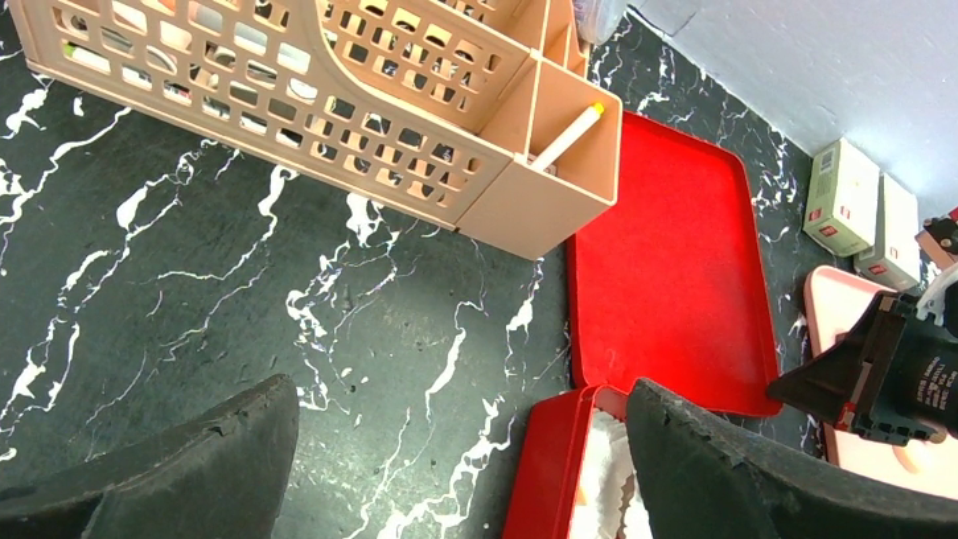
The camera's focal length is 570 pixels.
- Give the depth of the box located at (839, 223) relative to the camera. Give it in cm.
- 54.0 cm
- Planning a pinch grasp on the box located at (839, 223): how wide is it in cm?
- 6.8 cm
